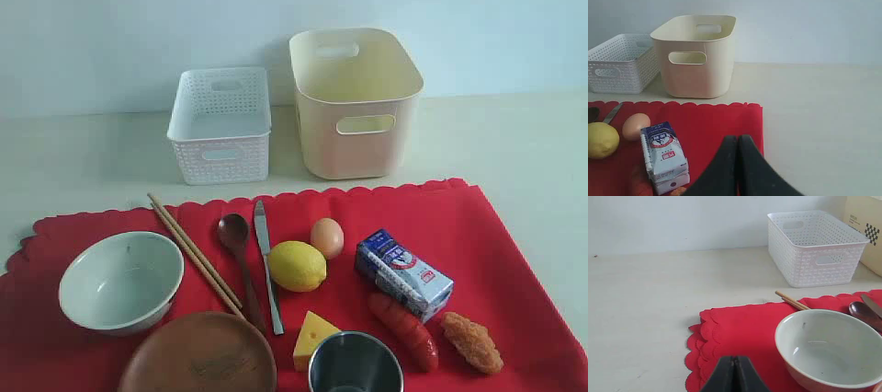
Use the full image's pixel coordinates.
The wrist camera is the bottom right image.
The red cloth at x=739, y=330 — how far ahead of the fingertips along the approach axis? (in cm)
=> 25.2cm.
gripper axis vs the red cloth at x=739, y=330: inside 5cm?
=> No.
